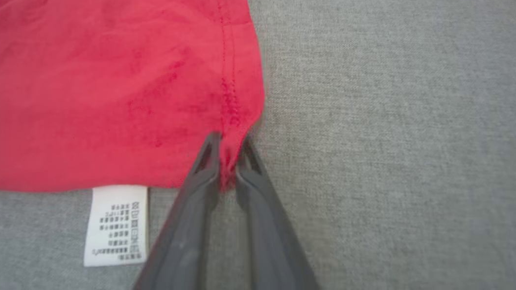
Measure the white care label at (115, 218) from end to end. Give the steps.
Physical size ≈ 3.1 cm
Opposite edges: (115, 186), (116, 265)
Size in the image = √((116 - 115)² + (265 - 186)²) = 79 px
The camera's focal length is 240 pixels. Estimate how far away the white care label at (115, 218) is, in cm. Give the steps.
Distance from the camera = focal length · physical size / size in the image = 240 · 3.1 / 79 = 9.4 cm
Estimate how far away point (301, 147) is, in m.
0.102
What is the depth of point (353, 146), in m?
0.100
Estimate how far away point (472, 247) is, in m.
0.080
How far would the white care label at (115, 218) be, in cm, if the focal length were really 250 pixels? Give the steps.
Distance from the camera = focal length · physical size / size in the image = 250 · 3.1 / 79 = 9.8 cm
